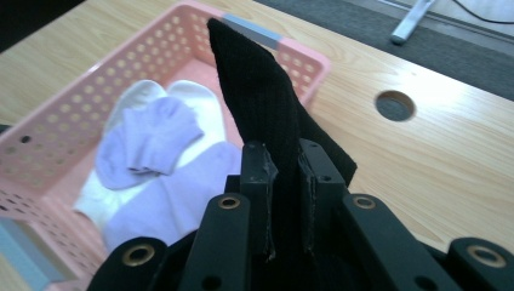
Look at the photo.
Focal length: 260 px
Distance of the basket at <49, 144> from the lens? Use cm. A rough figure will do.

I'd say 27 centimeters.

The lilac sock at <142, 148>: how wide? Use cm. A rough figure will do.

That'd be about 12 centimeters.

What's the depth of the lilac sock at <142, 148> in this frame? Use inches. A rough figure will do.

12 inches.

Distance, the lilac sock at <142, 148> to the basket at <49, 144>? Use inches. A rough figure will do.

Around 4 inches, point to point.

